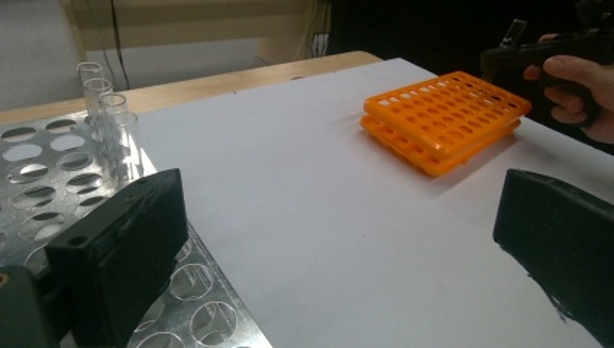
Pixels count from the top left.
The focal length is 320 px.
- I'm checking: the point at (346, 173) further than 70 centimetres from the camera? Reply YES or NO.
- NO
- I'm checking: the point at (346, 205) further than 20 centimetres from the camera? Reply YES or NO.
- YES
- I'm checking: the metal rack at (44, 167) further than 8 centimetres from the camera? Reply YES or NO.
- YES
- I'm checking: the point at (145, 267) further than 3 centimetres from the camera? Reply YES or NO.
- YES
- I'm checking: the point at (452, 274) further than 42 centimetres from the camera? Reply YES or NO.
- NO
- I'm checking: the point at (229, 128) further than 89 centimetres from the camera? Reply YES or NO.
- NO
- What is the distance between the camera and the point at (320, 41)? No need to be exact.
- Roughly 189 centimetres
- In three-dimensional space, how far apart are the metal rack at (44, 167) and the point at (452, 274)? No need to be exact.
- Roughly 31 centimetres
